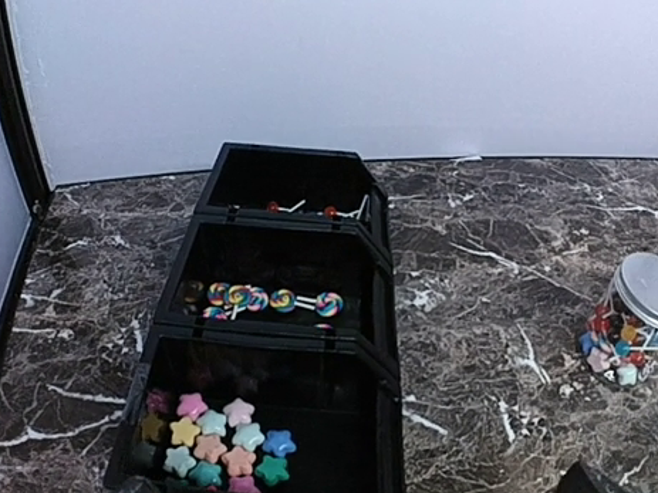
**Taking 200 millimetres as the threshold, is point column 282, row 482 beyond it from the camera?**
yep

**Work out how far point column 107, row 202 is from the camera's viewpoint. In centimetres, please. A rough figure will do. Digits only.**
54

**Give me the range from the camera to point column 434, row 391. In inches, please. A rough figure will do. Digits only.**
15

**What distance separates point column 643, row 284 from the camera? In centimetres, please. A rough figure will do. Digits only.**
35

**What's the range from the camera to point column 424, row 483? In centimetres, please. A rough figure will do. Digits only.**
32

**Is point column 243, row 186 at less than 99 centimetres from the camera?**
yep

